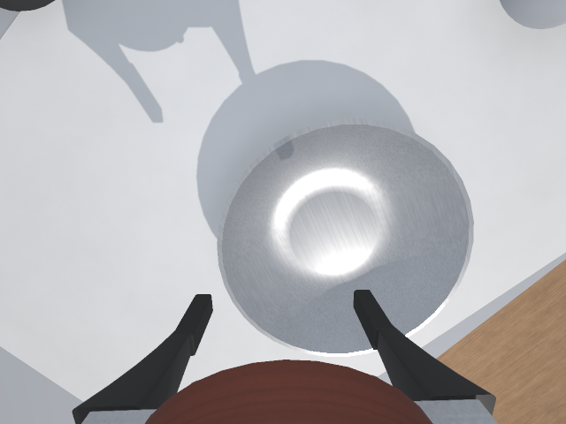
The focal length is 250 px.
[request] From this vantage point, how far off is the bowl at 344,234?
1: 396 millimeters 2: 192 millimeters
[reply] 2
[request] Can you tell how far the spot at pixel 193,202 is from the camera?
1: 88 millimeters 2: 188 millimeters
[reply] 2
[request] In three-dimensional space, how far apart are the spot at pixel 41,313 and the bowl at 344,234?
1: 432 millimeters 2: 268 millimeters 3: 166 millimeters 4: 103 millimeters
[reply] 2
